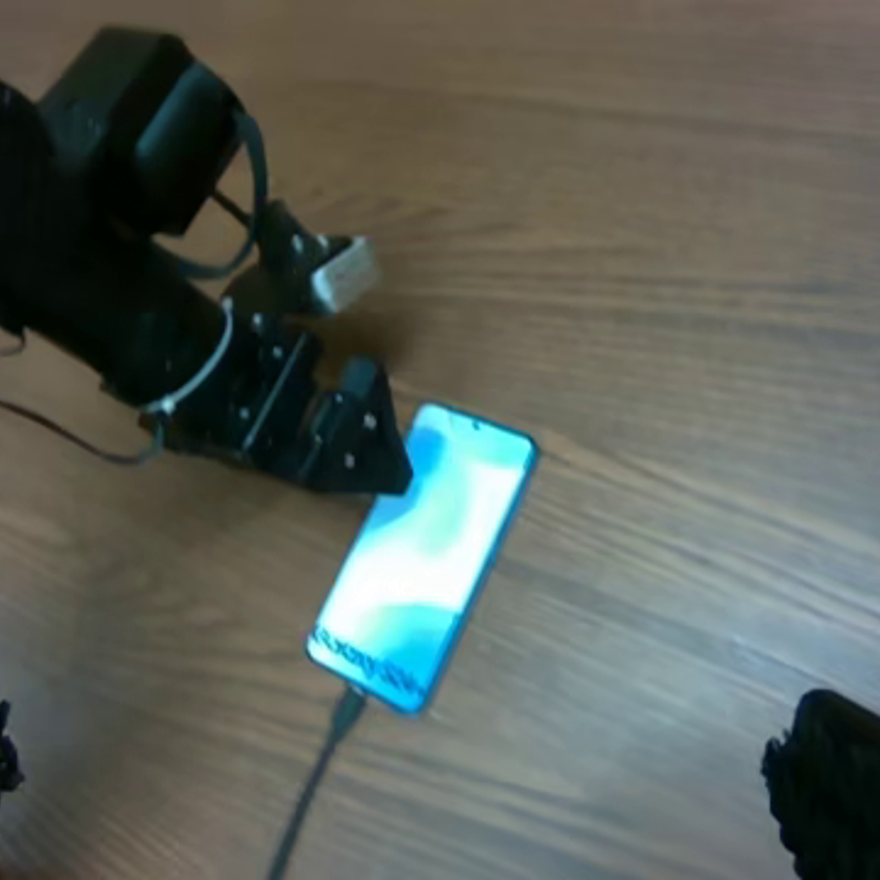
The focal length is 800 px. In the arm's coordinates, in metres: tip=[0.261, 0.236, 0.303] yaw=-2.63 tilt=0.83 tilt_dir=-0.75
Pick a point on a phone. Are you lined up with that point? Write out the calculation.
Phone: at (404, 590)
Going straight down, the gripper lands at: (617, 726)
Offset right in the image ~ -0.104 m
Offset up in the image ~ 0.068 m
Image right, in the arm's axes = (cos(yaw), sin(yaw)) = (cos(-2.63), sin(-2.63)) = (-0.872, -0.490)
Image up, in the arm's axes = (-sin(yaw), cos(yaw)) = (0.490, -0.872)
Move = offset right * image right + offset up * image up = -0.104 * (-0.872, -0.490) + 0.068 * (0.490, -0.872) = (0.124, -0.008) m
New position = tip + move = (0.261, 0.236) + (0.124, -0.008) = (0.385, 0.228) m
Distance to move = sqrt(0.124**2 + (-0.008)**2) = 0.124 m
Lined up (within 0.02 m)? 0.124 >= 0.02, so no
